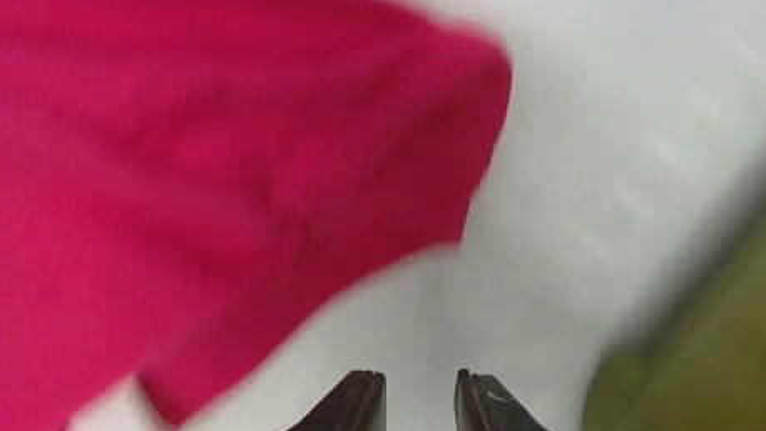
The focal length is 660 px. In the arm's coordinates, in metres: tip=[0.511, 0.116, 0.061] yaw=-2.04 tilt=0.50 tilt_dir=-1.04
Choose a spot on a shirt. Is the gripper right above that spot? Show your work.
Shirt: at (144, 141)
Where the gripper would land: (368, 290)
Offset right in the picture ≈ -0.051 m
Offset up in the picture ≈ 0.046 m
Picture right, in the arm's axes = (cos(yaw), sin(yaw)) = (cos(-2.04), sin(-2.04)) = (-0.452, -0.892)
Picture up, in the arm's axes = (-sin(yaw), cos(yaw)) = (0.892, -0.452)
Move = offset right × picture right + offset up × picture up = -0.051 × (-0.452, -0.892) + 0.046 × (0.892, -0.452) = (0.064, 0.025) m
Target = tip + move = (0.511, 0.116) + (0.064, 0.025) = (0.575, 0.141) m
Distance to move = √(0.064² + 0.025²) = 0.069 m
Lined up (within 0.02 m)? 0.069 ≥ 0.02, so no
